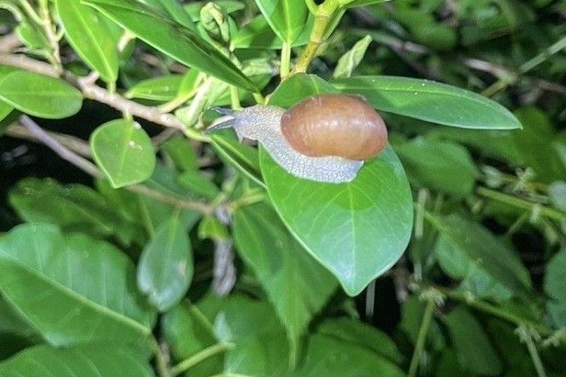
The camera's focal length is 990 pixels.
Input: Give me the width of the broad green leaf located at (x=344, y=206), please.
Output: Roughly 0.033 m.
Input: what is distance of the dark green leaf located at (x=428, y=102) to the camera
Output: Roughly 0.283 m.
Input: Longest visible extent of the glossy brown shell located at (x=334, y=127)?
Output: Roughly 0.029 m.
